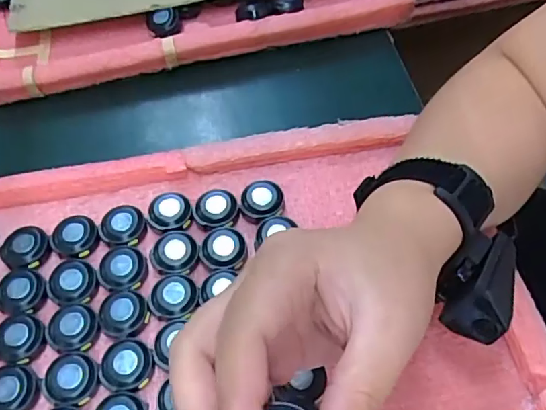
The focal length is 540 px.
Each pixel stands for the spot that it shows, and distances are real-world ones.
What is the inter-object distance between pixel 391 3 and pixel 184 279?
0.297 meters

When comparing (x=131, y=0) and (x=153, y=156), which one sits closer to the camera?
(x=153, y=156)

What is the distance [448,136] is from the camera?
33.5cm

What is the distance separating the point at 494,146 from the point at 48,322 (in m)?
0.292

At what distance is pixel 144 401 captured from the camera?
11.90 inches

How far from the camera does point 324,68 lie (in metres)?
0.465

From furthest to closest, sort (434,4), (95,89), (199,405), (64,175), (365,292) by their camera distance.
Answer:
(434,4) → (95,89) → (64,175) → (365,292) → (199,405)

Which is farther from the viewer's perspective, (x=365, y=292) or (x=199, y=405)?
(x=365, y=292)

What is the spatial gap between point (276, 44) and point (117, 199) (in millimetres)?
197

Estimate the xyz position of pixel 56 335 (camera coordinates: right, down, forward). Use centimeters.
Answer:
(-12.8, 7.7, 31.4)

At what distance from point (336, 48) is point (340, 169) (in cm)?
14.0

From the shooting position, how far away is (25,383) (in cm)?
30.1

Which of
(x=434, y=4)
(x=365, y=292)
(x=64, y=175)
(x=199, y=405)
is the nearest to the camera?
(x=199, y=405)

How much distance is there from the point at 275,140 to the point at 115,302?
157mm

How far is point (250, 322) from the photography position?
0.177m

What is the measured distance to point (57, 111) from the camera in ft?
1.465

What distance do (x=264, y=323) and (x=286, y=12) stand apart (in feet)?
1.133

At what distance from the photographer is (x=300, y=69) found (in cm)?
46.4

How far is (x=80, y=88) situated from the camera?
1.475ft

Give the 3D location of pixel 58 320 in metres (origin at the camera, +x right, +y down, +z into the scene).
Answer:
(-0.130, 0.070, 0.321)

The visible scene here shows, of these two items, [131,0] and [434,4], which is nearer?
[131,0]

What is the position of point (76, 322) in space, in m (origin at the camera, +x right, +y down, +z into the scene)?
(-0.117, 0.070, 0.316)

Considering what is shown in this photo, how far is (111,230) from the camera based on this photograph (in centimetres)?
35.1
